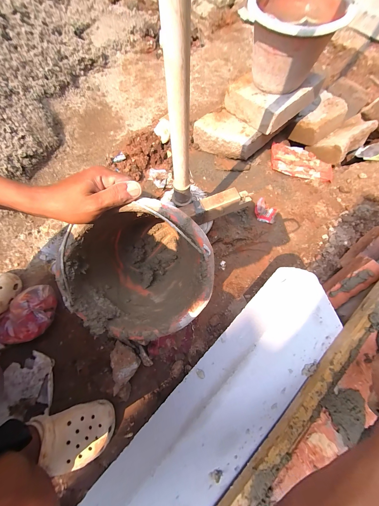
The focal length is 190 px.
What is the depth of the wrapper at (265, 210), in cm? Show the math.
Opposite edges: (263, 198), (263, 222)
Physical size ~ 7.9 cm
Size in the image = 222 - 198 = 24 px
Distance from the camera = focal length * physical size / size in the image = 190 * 7.9 / 24 = 62.5 cm
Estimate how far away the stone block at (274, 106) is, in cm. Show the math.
Opposite edges: (224, 99), (316, 99)
Physical size ~ 31.0 cm
Size in the image = 316 - 224 = 92 px
Distance from the camera = focal length * physical size / size in the image = 190 * 31.0 / 92 = 64.0 cm
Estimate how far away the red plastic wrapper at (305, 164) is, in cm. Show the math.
Opposite edges: (271, 151), (332, 176)
Physical size ~ 24.9 cm
Size in the image = sqrt((332 - 271)**2 + (176 - 151)**2) = 66 px
Distance from the camera = focal length * physical size / size in the image = 190 * 24.9 / 66 = 71.7 cm
